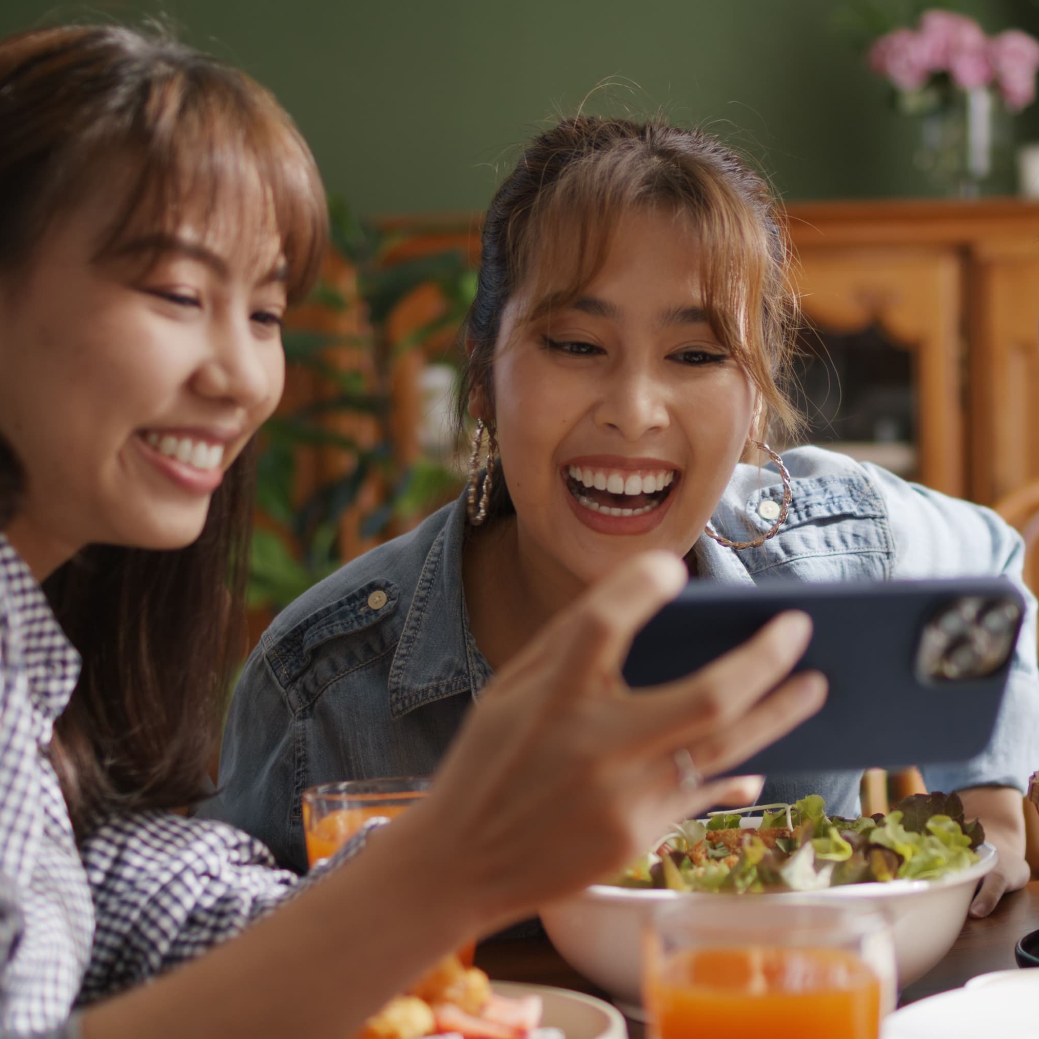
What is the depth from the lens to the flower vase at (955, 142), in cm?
413.7
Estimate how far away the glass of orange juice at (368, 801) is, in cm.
103.9
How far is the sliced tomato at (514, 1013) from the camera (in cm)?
84.5
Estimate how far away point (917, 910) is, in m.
0.96
